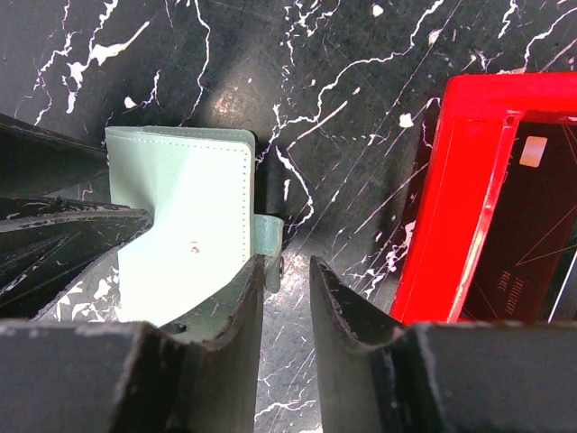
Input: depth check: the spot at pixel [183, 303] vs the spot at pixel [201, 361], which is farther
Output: The spot at pixel [183, 303]
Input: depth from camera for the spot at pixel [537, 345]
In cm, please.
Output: 3.3 cm
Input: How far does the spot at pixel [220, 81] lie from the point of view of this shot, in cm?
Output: 16.9 cm
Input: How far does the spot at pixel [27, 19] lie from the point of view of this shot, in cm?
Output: 17.3 cm
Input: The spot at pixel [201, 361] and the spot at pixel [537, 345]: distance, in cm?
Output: 3.8 cm
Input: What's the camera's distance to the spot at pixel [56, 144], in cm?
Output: 15.5 cm
